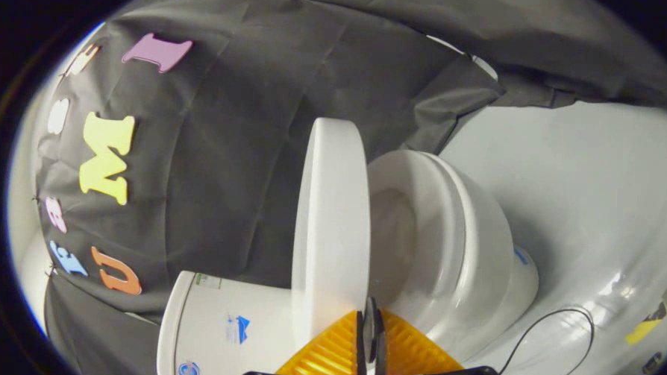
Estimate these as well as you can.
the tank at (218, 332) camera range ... 0.364 m.
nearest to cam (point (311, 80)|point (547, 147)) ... Point (547, 147).
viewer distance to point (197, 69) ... 0.656 m.
